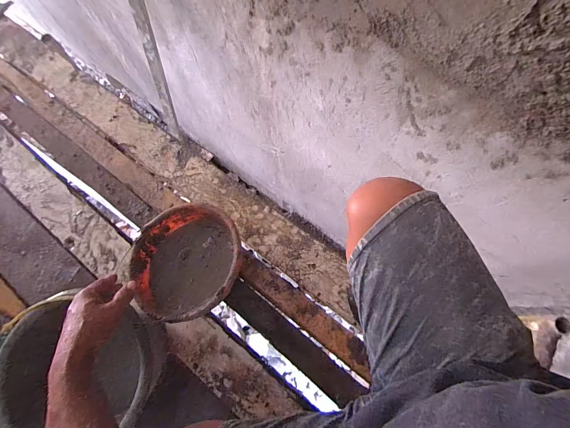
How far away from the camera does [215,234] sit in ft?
2.307

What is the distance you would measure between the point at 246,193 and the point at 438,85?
0.523m

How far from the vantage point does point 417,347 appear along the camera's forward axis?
39.8 centimetres

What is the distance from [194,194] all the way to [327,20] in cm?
55.7

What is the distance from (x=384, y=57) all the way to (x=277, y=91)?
529mm

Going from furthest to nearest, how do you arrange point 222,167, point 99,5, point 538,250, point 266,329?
1. point 222,167
2. point 99,5
3. point 538,250
4. point 266,329

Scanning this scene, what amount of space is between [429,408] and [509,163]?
26.39 inches

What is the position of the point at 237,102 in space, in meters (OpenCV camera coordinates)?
(-0.233, -0.551, 1.483)

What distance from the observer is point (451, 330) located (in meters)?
0.378

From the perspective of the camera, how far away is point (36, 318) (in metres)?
0.614

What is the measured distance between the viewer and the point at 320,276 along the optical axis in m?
0.753

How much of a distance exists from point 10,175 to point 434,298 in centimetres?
115.1

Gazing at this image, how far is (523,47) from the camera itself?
20.04 inches

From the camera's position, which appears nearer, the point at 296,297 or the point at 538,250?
the point at 296,297

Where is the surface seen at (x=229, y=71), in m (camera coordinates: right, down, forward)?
(-0.235, -0.608, 1.288)

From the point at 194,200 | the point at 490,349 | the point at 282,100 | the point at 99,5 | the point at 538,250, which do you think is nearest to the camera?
the point at 490,349

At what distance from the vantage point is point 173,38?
1401mm

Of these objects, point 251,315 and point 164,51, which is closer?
point 251,315

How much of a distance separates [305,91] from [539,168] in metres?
0.698

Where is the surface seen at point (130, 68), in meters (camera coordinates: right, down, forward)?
(-1.160, -1.093, 2.267)

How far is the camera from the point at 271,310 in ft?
2.451

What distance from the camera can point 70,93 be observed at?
3.191ft

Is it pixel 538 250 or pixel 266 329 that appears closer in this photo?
pixel 266 329
